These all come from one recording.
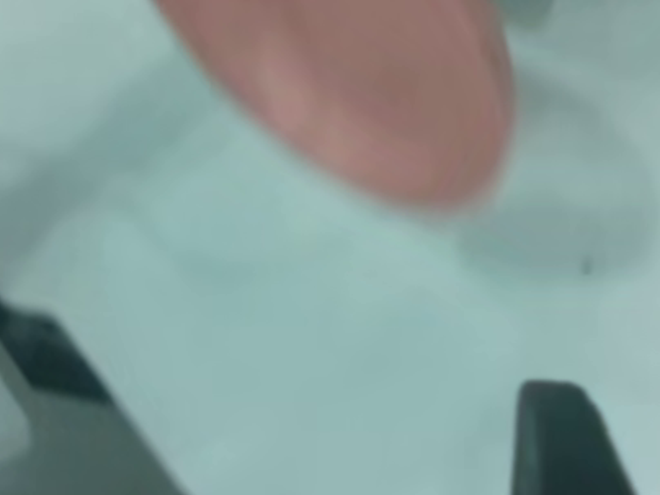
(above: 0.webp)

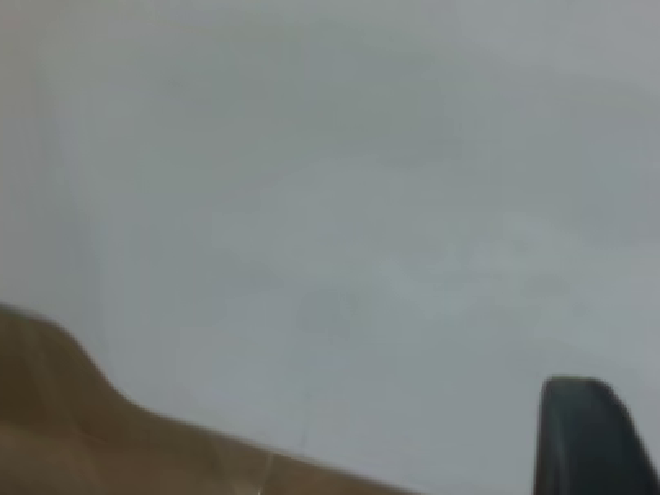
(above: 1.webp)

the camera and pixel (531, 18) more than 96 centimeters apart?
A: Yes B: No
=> B
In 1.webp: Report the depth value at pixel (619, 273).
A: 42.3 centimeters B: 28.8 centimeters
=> A
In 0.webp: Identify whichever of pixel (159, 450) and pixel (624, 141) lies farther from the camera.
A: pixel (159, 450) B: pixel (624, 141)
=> A
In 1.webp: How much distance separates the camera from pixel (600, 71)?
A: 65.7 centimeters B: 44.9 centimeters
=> B
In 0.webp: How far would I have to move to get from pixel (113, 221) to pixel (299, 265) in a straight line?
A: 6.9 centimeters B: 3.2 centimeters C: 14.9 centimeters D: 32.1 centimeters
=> C
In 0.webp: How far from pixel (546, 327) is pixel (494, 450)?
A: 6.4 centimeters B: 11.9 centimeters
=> A
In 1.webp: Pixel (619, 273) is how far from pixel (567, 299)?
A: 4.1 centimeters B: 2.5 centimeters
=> B
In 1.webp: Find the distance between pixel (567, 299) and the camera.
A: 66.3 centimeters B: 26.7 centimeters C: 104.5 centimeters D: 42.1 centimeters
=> D
